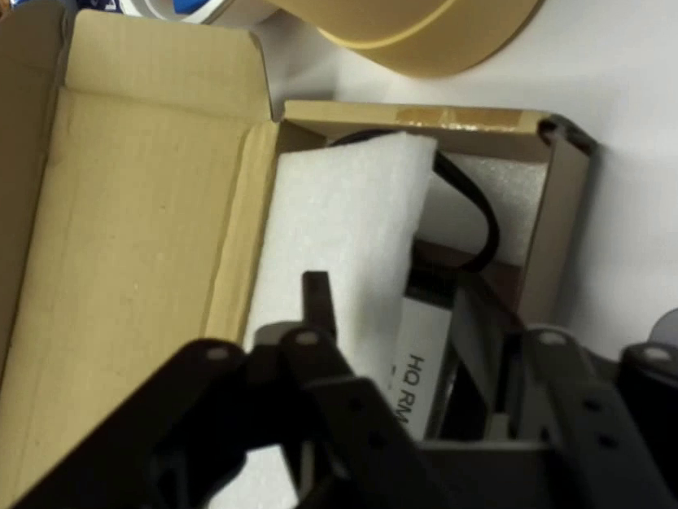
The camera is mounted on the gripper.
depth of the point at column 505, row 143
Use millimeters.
I'd say 212 millimeters.
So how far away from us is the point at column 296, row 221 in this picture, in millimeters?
241 millimeters from the camera.
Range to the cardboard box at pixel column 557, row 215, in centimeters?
Its depth is about 20.7 centimeters.
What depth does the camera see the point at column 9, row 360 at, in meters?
It's roughly 0.298 meters from the lens.
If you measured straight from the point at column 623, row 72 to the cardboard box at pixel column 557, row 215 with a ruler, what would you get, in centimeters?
I'd say 6.2 centimeters.
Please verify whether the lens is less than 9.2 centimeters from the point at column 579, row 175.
No.
